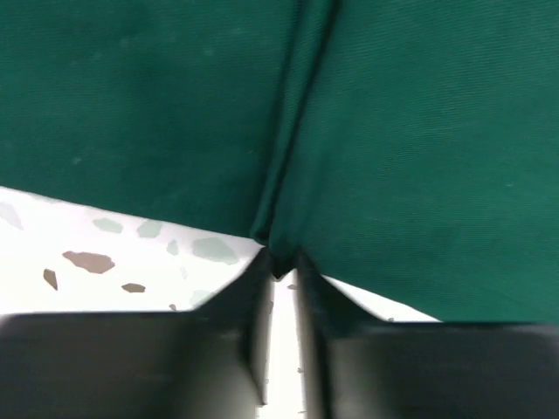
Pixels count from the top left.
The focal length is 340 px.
Query: If I'm looking through this camera, how far away is point x=221, y=216 in inches? Round it.
Result: About 6 inches.
Query: how far is it point x=111, y=258 to point x=531, y=260
Measure in inches. Round it.
Result: About 8 inches.
Query: depth check: point x=54, y=183 vs point x=278, y=301, which is farther
Result: Point x=278, y=301.
Query: Point x=125, y=197 — depth in inches? Round it.
Result: About 5 inches.
